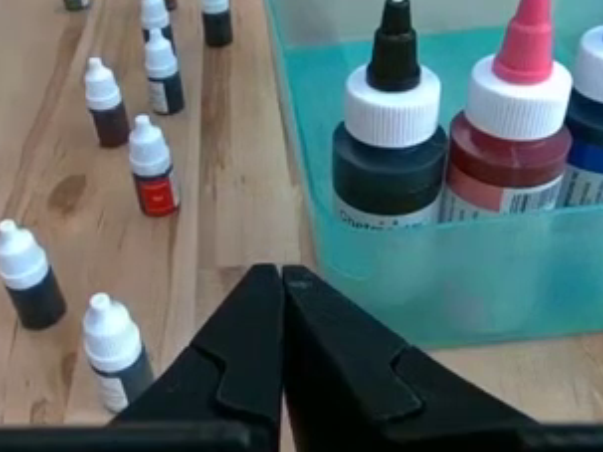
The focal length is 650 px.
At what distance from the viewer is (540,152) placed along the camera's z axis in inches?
7.50

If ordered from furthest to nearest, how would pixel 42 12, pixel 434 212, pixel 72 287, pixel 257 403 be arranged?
1. pixel 42 12
2. pixel 72 287
3. pixel 434 212
4. pixel 257 403

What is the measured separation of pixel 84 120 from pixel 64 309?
14.3 centimetres

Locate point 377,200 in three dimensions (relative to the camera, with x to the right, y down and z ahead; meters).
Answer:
(0.022, -0.008, 0.199)

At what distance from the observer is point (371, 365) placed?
0.072 metres

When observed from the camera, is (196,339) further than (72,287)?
No

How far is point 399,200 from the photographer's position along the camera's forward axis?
20.0cm

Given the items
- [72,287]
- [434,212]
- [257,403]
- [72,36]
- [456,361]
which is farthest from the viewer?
[72,36]

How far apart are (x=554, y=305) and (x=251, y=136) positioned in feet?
0.562

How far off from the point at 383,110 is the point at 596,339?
0.391 feet

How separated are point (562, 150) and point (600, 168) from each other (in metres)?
0.028

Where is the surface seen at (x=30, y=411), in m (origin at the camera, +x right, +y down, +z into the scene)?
(-0.094, 0.064, 0.220)

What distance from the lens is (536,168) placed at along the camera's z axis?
192 millimetres

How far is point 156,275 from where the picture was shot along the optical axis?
0.874 ft

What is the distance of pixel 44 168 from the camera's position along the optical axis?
0.322 m

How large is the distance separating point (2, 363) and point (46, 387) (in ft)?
0.073

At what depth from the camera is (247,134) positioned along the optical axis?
0.340 m

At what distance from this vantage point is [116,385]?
0.683 ft

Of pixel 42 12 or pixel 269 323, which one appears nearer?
pixel 269 323

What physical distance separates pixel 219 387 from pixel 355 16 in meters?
0.366

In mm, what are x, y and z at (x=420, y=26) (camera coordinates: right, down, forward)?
(73, -124, 407)

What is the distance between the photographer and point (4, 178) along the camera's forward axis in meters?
0.317

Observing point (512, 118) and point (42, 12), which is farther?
point (42, 12)
